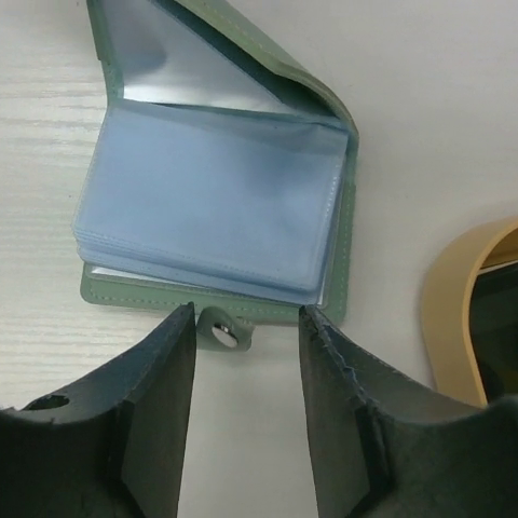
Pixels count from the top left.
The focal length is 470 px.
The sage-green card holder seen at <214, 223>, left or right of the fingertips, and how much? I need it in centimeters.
left 1.2
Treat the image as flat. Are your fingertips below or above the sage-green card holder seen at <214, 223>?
below
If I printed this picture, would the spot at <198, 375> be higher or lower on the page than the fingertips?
lower
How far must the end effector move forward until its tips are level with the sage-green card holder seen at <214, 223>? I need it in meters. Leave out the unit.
0.037
